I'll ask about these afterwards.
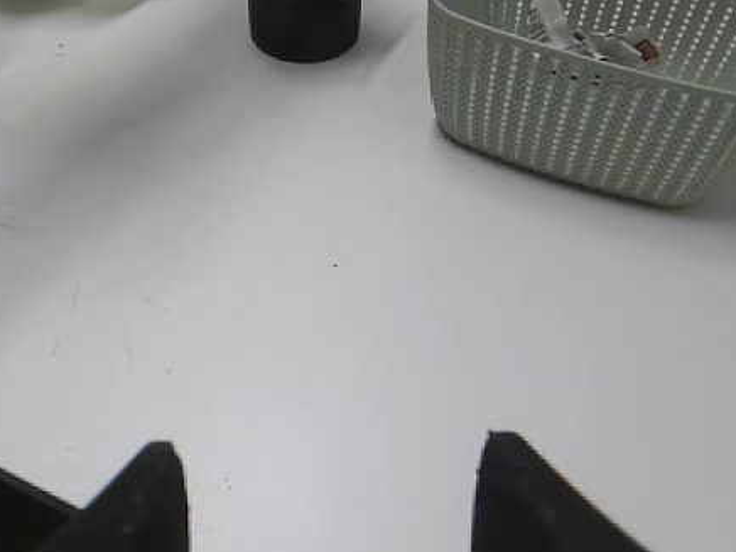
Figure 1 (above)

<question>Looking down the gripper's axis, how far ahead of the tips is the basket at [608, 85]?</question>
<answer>0.336 m</answer>
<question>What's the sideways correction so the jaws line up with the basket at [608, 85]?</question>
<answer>0.145 m to the right</answer>
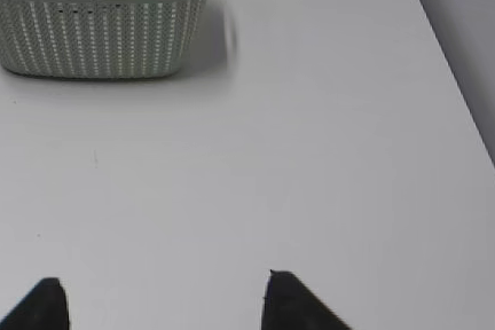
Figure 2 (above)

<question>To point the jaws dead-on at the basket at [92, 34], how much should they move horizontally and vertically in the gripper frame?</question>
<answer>0.056 m to the left / 0.008 m up</answer>
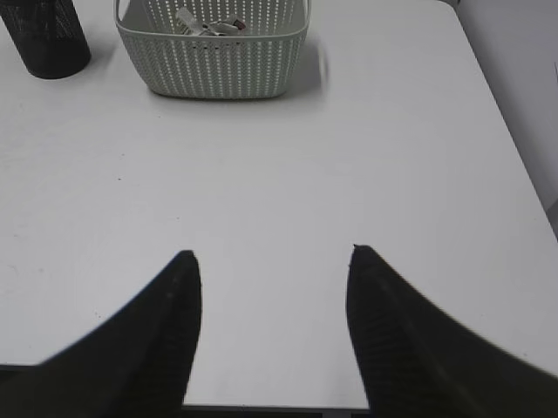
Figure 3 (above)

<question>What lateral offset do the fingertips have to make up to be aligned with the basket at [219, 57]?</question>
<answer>0.053 m to the left</answer>
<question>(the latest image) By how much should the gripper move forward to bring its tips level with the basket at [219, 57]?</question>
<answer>0.365 m</answer>
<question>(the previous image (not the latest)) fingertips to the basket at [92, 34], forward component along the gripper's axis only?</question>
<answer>0.370 m</answer>
